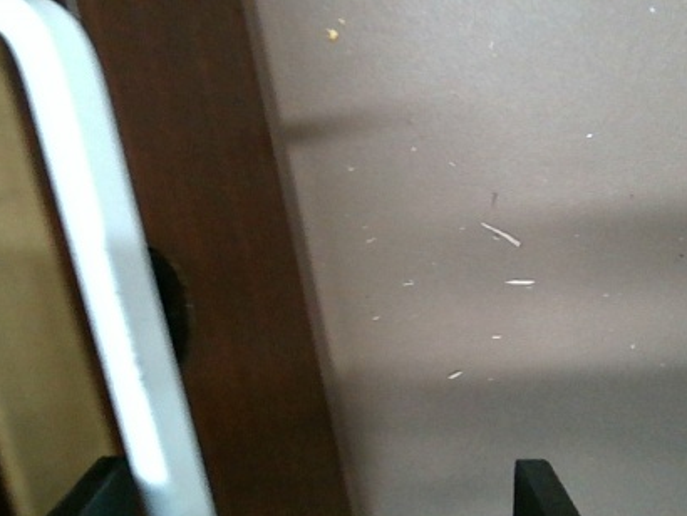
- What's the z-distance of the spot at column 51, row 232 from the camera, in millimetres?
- 151 mm.
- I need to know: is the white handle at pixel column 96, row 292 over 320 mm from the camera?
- no
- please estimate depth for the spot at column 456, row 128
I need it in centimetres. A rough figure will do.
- Roughly 25 cm.
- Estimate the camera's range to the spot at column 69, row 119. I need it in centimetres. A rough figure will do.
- 12 cm or so.
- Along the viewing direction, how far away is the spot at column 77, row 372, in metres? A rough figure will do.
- I'd estimate 0.15 m.
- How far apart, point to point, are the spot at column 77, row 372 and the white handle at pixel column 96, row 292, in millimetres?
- I'd say 36 mm.
